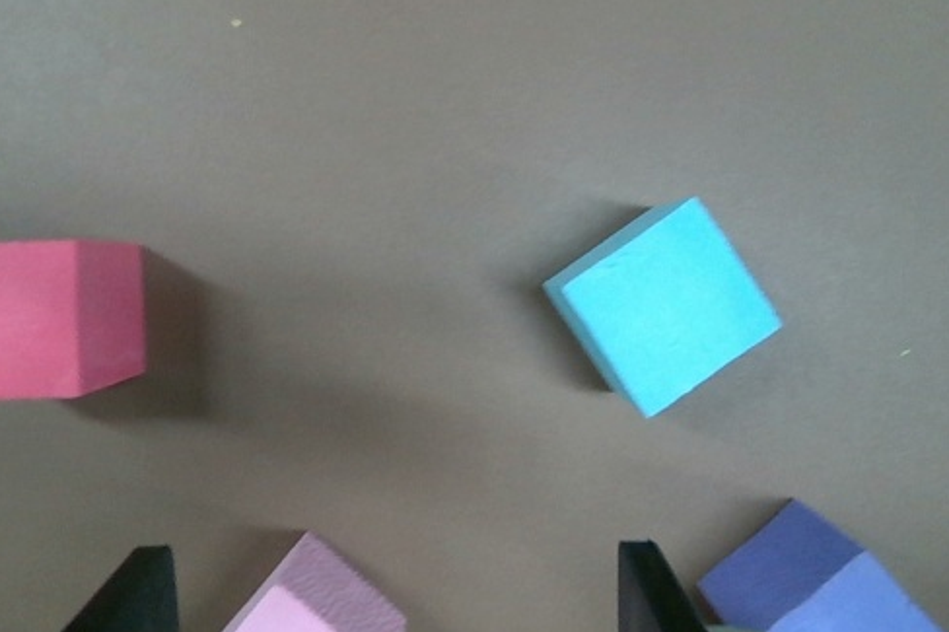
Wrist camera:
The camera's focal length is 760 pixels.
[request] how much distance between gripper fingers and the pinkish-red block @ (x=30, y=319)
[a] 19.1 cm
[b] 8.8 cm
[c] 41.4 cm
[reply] a
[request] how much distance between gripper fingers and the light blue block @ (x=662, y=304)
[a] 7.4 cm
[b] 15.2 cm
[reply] b
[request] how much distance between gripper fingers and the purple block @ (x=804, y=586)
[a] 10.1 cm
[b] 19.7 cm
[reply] b
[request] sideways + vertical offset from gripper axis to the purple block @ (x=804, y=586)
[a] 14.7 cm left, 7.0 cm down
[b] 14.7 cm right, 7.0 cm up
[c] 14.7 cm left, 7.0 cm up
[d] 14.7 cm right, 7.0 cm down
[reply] d
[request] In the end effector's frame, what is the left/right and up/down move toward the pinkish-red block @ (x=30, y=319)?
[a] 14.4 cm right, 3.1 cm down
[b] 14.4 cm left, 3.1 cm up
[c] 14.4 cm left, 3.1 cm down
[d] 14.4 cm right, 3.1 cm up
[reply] b
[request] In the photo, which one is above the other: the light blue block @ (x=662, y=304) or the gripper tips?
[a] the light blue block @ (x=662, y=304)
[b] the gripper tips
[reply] a
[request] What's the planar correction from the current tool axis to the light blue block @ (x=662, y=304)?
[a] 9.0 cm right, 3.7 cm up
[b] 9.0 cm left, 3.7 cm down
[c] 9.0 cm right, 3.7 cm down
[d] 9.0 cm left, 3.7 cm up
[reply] a
